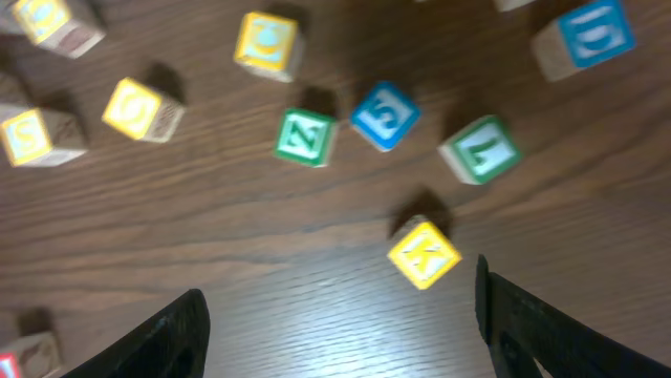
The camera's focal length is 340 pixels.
Query: Along the approach axis only, how far from the fingertips to the plain-faced cube at (143, 113)?
Result: approximately 14.1 cm
Query: Are the gripper fingertips closer than 50 cm to the block at (588, 36)? (yes/no)
Result: yes
Query: Given the gripper's current pointing direction, how far ahead of the fingertips is the yellow cube at (425, 256)?
Result: approximately 9.4 cm
Query: Estimate the sideways and vertical offset of the plain-faced cube at (143, 113) from the gripper's line of sight.
Result: left by 12.0 cm, up by 2.5 cm
Query: How far do I need to slide sideways to line up with the yellow cube at (425, 256)?
Result: right by 5.4 cm
